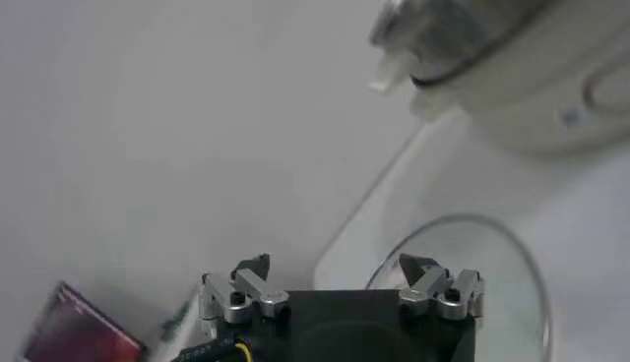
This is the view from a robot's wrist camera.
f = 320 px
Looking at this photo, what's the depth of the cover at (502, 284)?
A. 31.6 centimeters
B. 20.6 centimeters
A
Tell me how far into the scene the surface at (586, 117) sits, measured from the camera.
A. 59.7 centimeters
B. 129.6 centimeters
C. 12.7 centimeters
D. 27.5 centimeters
D
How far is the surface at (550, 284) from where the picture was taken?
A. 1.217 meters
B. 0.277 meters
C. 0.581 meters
B
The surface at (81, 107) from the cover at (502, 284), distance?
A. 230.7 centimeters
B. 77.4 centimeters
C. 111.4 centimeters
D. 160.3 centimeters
B
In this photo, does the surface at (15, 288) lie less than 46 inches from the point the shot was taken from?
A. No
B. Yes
B
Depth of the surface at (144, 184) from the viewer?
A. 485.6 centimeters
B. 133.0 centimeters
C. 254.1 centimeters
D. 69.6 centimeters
D
